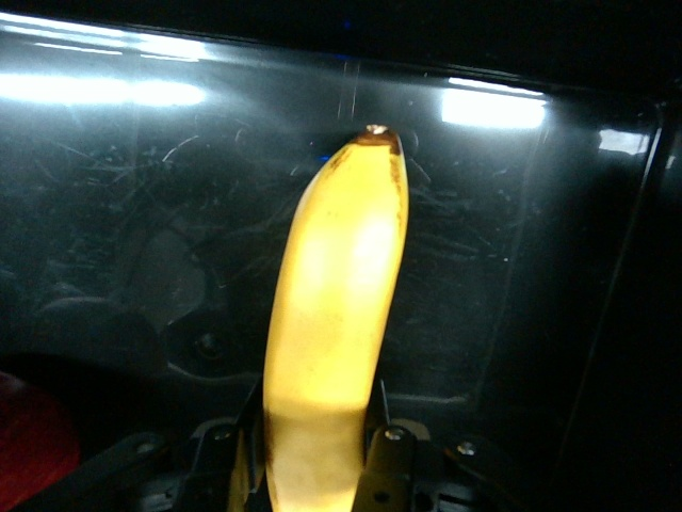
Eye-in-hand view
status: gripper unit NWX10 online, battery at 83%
Range to the banana near [336, 309]? No need to be exact.
Approx. 0.11 meters.
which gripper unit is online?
the gripper unit that's online is NWX10.
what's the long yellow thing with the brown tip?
it's a banana.
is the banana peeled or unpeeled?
unpeeled
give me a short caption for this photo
a banana held in a robot gripper over a dark, scuffed surface, with a red object off to the side.
